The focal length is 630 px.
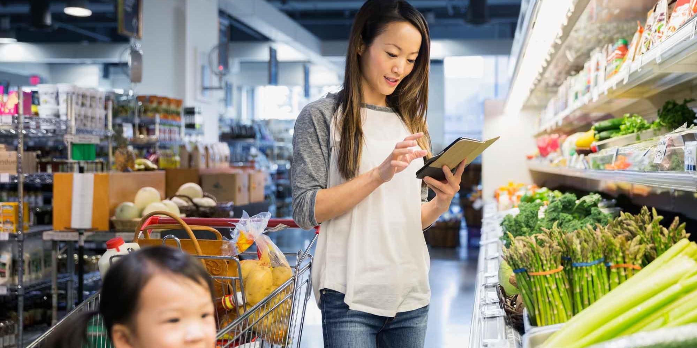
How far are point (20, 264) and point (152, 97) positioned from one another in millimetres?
2918

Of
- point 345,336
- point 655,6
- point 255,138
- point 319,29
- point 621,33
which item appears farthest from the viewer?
point 319,29

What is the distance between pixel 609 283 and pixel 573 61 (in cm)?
326

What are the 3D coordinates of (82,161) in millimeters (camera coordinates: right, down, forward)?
(-2179, -100, 5188)

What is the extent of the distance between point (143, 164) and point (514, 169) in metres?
3.93

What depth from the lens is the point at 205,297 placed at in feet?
3.71

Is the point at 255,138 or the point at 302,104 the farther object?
the point at 302,104

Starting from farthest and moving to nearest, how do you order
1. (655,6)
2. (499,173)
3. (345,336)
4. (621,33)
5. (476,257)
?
(476,257) > (499,173) > (621,33) > (655,6) > (345,336)

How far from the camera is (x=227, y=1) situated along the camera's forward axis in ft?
33.6

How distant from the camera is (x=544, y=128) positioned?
5688 mm

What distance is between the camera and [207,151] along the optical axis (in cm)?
710

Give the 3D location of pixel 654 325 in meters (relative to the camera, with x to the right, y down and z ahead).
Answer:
(0.54, 0.27, 1.12)

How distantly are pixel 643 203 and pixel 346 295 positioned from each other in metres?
2.43

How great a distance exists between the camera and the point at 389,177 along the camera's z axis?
1559mm

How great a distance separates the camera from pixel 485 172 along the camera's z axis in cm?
706

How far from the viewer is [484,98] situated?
650 inches

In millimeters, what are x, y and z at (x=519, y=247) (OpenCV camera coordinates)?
(398, 172, 1479)

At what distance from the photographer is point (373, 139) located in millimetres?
1755

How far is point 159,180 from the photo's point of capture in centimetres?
541

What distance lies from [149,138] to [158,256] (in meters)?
6.06

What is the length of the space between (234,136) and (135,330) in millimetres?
10664

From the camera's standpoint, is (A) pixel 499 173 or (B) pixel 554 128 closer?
(B) pixel 554 128

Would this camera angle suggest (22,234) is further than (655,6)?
Yes
